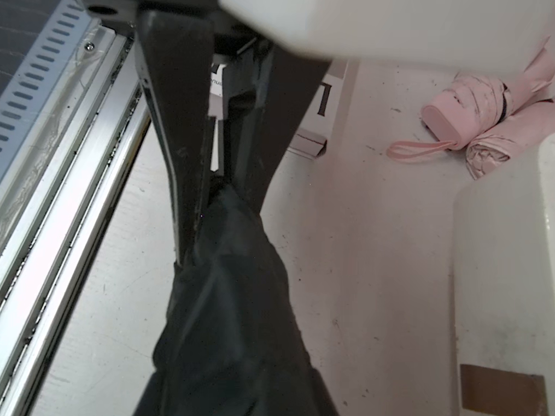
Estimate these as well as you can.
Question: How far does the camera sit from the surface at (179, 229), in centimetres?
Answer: Approx. 12.4cm

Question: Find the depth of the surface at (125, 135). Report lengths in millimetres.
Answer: Approx. 331mm

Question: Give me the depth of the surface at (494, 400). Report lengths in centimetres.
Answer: Approx. 20.8cm

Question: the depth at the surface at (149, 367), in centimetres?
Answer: Approx. 27.8cm

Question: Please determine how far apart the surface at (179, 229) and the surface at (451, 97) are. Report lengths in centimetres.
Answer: Approx. 35.8cm

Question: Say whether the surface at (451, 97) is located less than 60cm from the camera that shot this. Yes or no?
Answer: Yes

